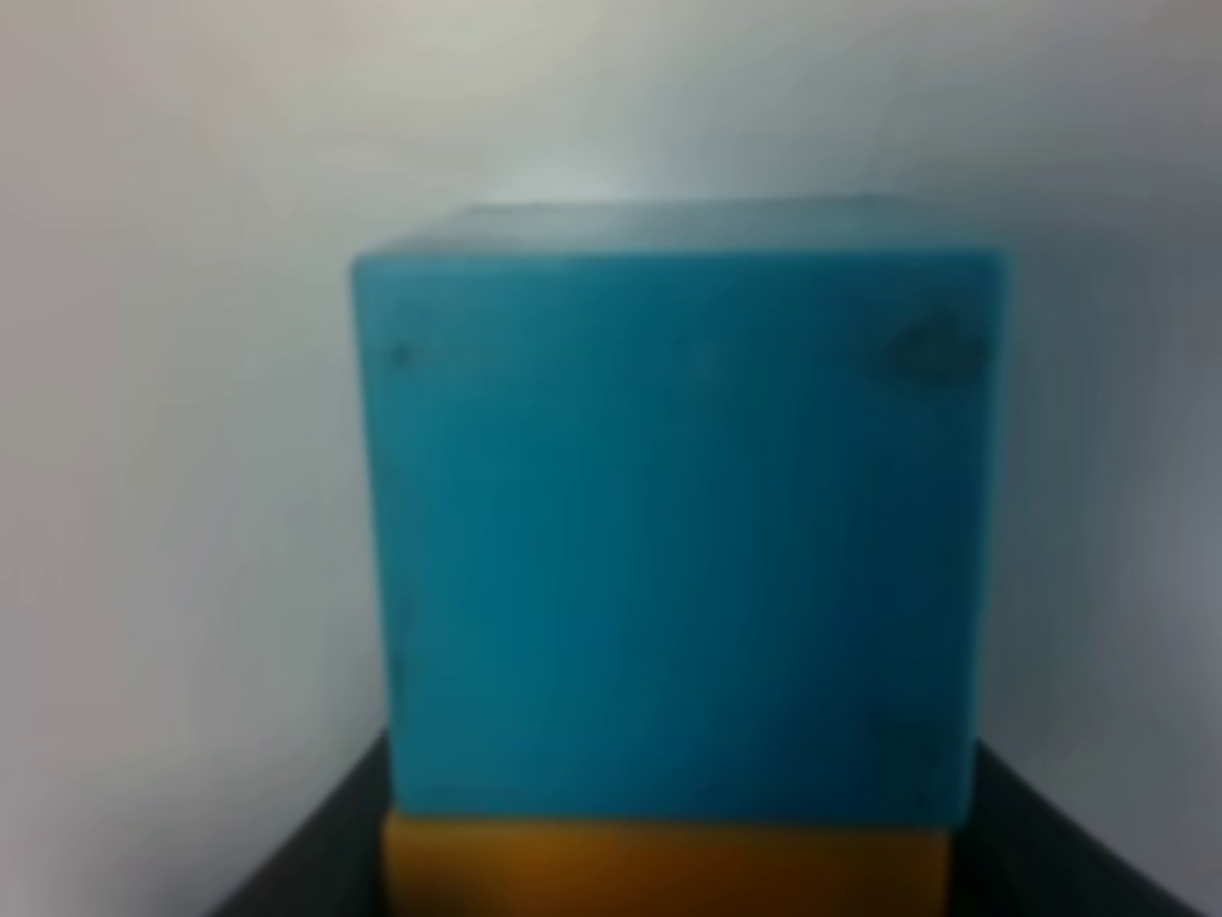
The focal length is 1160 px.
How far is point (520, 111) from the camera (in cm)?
11.5
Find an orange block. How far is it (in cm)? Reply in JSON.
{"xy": [667, 870], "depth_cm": 9.0}
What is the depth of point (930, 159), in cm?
11.5
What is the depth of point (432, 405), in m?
0.080
